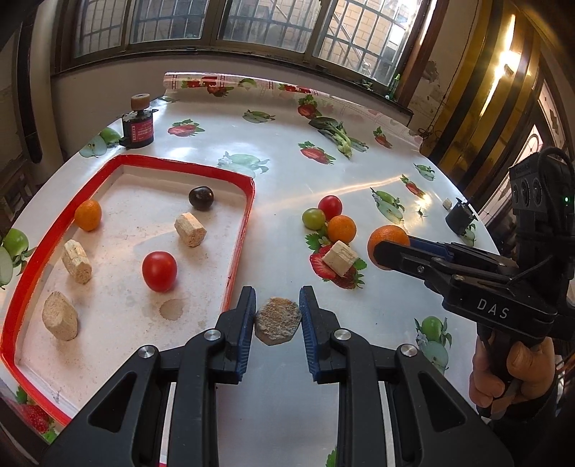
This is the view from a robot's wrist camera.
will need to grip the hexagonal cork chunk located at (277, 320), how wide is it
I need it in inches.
0.9 inches
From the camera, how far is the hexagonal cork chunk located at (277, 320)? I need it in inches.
4.4 inches
